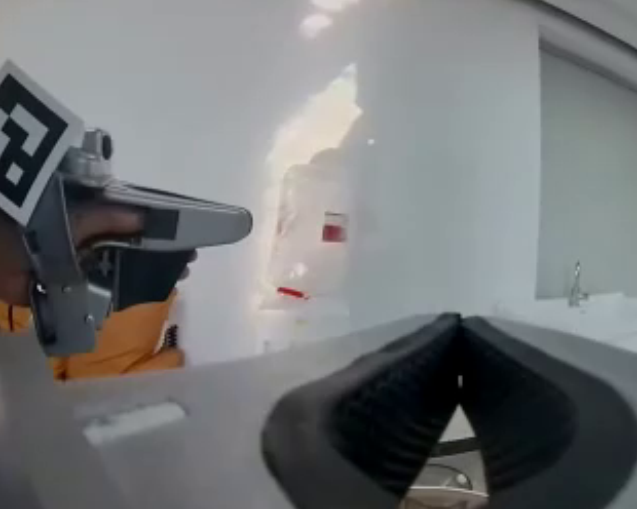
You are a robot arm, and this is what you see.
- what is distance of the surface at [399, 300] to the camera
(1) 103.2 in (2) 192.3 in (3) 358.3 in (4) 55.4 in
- 4
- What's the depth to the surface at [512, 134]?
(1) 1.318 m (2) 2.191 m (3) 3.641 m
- 1
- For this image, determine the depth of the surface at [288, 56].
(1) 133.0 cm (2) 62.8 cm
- 1
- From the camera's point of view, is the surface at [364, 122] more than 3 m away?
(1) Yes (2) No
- 2
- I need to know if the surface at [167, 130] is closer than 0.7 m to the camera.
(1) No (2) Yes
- 1
